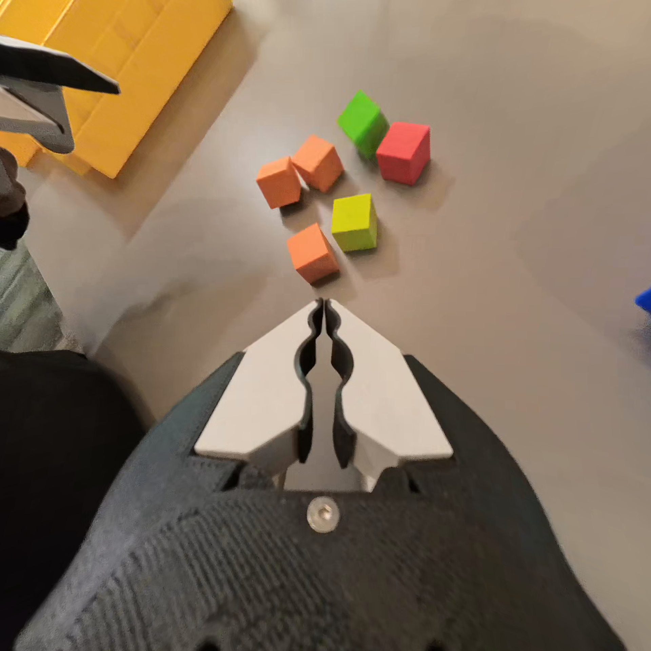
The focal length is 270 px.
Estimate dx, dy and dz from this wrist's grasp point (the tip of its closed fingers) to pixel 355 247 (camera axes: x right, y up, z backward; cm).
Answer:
(2.2, 4.1, -4.1)

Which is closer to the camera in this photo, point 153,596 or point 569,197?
point 153,596

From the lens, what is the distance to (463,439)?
0.067 metres

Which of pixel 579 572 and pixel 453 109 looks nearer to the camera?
pixel 579 572

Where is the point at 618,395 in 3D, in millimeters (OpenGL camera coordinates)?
(139, -33, -129)

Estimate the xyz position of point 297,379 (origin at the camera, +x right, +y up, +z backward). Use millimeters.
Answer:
(-9, -17, -84)

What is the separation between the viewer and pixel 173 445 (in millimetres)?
65

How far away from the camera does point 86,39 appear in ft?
0.864

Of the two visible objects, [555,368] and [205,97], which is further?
[205,97]

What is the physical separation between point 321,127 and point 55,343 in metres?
2.671

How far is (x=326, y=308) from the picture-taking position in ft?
0.411

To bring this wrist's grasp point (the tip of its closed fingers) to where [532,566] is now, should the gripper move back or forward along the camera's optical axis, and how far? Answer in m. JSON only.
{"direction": "back", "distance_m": 0.106}

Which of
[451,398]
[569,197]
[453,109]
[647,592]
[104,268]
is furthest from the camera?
[104,268]

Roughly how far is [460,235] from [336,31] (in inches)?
10.07

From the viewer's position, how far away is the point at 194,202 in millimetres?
279

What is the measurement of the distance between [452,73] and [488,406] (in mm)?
242

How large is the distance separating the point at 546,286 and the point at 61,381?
0.350 meters

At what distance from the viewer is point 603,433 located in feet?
0.420

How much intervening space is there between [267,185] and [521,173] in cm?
17.3

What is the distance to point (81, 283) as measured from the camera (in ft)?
1.036

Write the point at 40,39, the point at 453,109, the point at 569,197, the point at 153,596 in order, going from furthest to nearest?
the point at 40,39, the point at 453,109, the point at 569,197, the point at 153,596

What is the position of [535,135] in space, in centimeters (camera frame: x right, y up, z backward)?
(13.3, 12.0, -17.3)

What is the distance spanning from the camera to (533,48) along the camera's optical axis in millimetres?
187

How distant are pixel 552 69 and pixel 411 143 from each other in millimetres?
108

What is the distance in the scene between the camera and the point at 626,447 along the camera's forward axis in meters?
0.124

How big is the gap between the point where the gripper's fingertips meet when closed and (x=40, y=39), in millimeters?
566

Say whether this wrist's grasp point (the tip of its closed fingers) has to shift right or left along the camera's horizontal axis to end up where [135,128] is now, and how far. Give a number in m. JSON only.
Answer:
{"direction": "left", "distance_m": 0.231}
